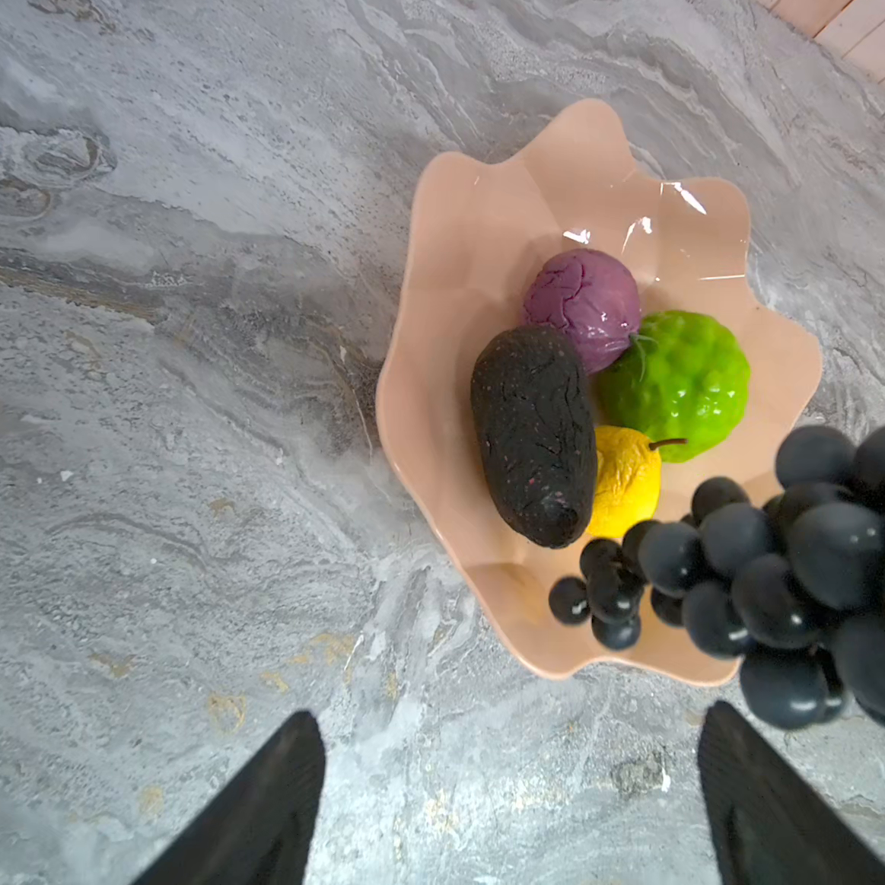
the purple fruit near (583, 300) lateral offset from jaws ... Right: 3.7 cm
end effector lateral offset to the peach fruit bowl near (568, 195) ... Right: 3.3 cm
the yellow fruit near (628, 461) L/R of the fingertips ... Right
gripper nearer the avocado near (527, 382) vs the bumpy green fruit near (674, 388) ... The avocado
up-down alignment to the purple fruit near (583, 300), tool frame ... Up: 3.6 cm
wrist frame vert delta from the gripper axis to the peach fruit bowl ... Up: 7.6 cm
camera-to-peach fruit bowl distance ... 26.2 cm
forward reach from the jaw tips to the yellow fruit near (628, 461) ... 14.3 cm
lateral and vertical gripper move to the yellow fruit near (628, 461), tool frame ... Right: 5.6 cm, then down: 2.4 cm
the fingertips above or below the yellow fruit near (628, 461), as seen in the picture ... Below
